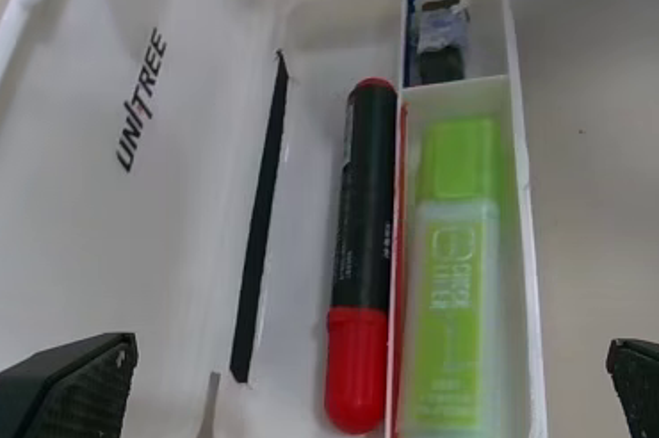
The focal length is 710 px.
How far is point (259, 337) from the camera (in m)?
0.224
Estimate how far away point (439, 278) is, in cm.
20.2
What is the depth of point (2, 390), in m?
0.074
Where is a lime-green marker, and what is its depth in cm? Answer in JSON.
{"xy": [453, 294], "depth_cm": 19.7}
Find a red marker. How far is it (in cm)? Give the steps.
Location: (362, 251)
Endpoints: (335, 255), (390, 257)
Size in pixels = √((390 - 335)² + (257 - 255)²) = 55 px
Physical size ≈ 1.7 cm
Distance = focal length × physical size / size in pixels = 710 × 1.7 / 55 = 21.9 cm
